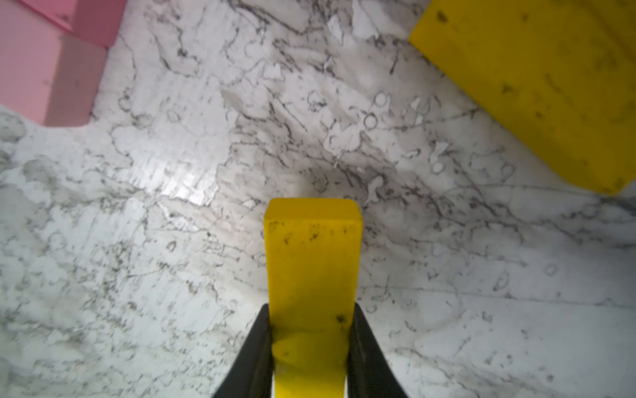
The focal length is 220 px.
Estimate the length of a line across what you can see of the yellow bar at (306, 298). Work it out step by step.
Actual size ≈ 2.9 cm
Edge pixels: (269, 298), (354, 298)
Apparent size = 354 − 269 = 85 px
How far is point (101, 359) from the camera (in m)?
0.115
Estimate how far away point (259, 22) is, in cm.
7.8
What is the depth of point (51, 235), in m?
0.098
